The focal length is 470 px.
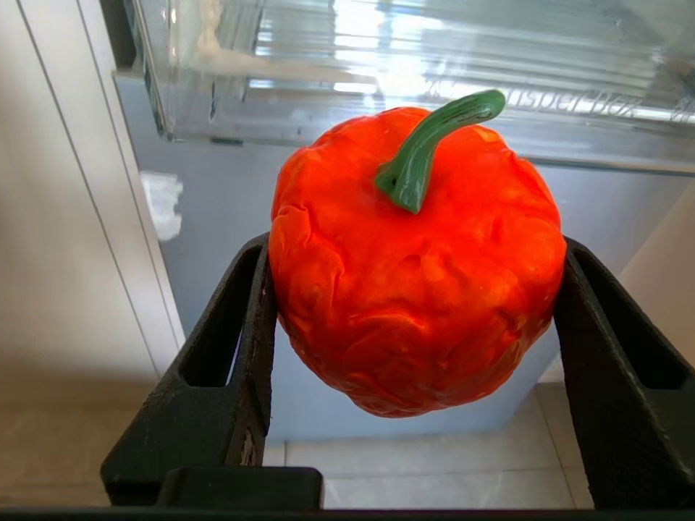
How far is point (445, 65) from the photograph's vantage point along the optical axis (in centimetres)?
43.8

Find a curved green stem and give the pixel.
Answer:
(429, 144)

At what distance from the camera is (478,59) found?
1.447ft

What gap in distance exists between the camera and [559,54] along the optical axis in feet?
1.441

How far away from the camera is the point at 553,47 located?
1.454ft

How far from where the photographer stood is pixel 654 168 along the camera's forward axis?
1.554 feet

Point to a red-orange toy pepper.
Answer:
(418, 275)

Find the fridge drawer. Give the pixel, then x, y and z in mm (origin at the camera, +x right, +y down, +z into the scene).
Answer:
(489, 65), at (137, -188, 439)

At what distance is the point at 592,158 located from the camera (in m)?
0.467
